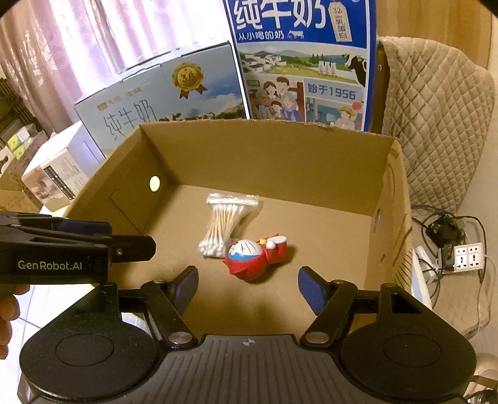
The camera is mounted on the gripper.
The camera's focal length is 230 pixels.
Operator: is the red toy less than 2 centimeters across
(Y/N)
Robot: N
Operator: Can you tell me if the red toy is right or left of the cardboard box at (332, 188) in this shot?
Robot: left
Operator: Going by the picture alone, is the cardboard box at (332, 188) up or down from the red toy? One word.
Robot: up
